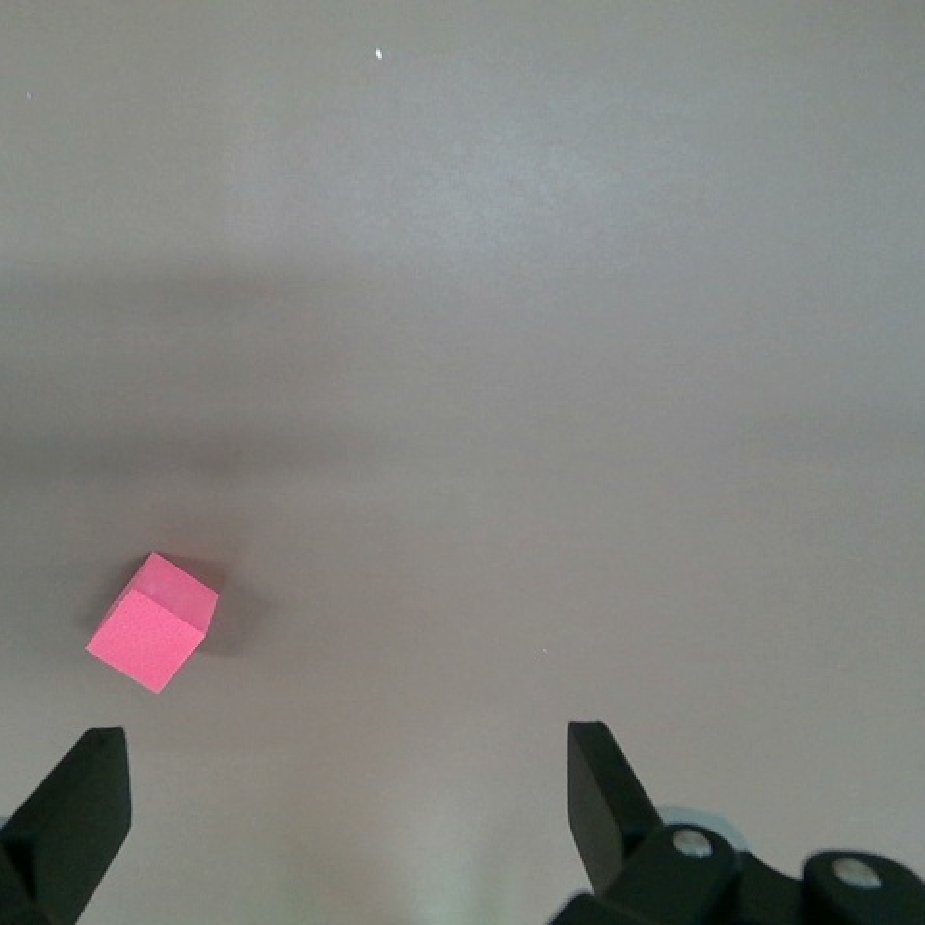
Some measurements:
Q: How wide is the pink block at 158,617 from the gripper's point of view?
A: approximately 0.06 m
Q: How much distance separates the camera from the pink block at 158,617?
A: approximately 0.51 m
